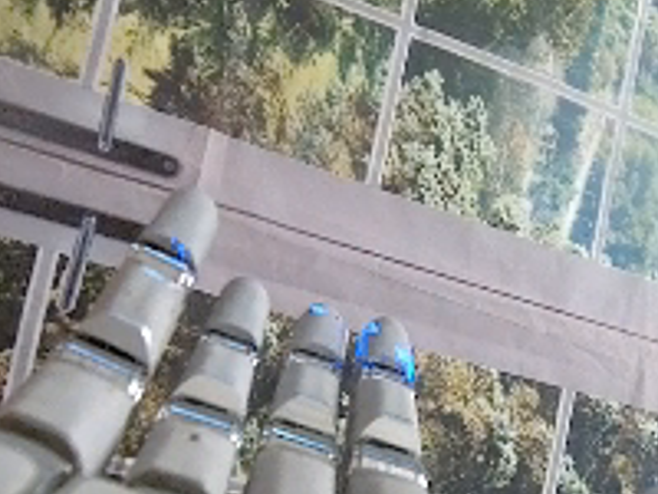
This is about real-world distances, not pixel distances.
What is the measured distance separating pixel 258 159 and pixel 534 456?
0.989 feet

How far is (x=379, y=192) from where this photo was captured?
55.6 cm

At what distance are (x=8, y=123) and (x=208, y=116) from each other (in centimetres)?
12.4

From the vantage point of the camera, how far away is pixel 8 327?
1.576 feet

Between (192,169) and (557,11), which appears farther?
(557,11)

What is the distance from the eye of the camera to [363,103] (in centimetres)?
56.1

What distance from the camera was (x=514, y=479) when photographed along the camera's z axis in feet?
1.837

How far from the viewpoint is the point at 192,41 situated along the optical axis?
1.756 feet

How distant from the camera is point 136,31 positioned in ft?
1.728

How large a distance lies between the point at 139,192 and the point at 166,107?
0.187ft

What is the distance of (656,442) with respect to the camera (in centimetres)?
59.4

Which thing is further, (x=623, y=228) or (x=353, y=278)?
(x=623, y=228)

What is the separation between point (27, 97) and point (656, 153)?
1.589ft

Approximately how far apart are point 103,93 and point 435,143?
0.236 metres

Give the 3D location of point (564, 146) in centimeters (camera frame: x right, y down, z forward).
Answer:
(19.4, -7.3, 59.9)

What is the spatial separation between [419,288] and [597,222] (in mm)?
167

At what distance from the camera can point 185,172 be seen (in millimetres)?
519

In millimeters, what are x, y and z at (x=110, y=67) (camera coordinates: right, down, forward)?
(-141, -105, 519)

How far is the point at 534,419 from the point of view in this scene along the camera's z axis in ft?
1.867

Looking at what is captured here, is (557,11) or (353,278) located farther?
(557,11)

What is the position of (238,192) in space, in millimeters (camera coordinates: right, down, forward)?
(-60, -32, 527)
